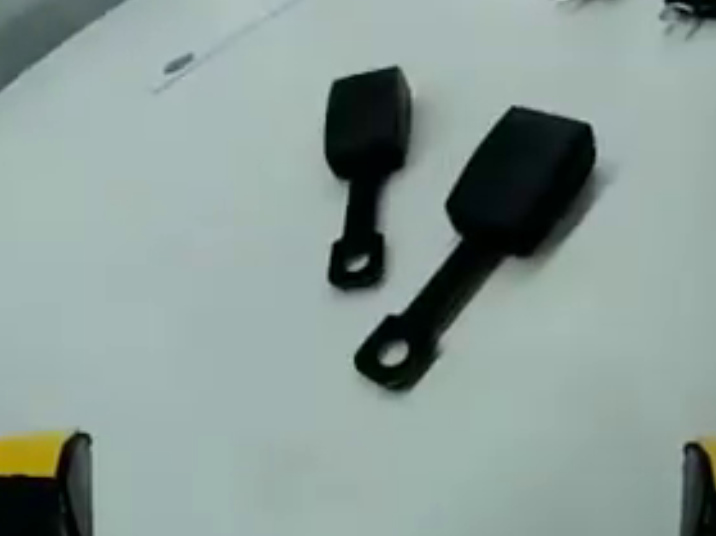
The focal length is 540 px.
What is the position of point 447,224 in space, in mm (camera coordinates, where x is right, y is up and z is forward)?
(45, 21, 268)

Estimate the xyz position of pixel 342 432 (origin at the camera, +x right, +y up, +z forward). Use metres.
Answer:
(-0.007, -0.068, 0.219)

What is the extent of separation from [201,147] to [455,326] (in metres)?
0.260

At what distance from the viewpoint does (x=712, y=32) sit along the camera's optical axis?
0.934ft

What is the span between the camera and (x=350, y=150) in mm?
300

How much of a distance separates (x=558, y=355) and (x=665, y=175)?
111mm

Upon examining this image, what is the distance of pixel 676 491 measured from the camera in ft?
0.510

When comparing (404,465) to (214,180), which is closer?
(404,465)

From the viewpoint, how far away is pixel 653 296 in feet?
0.668

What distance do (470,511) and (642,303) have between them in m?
0.107

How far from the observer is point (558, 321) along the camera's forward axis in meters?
0.215

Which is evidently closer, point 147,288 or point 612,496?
point 612,496

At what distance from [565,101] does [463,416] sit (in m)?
0.196

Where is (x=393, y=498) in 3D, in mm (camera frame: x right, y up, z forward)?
(13, -88, 194)

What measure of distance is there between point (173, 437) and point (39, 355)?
0.461 ft

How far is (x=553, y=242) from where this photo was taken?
0.785 ft

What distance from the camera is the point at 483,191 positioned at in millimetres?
240

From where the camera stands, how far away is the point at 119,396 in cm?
27.1

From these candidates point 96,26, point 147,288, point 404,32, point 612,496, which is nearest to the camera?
point 612,496

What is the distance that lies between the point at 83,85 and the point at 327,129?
48.6cm

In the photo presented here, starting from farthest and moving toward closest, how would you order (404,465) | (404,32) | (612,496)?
(404,32), (404,465), (612,496)

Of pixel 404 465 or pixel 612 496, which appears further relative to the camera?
pixel 404 465

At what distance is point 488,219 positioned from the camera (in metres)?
0.233
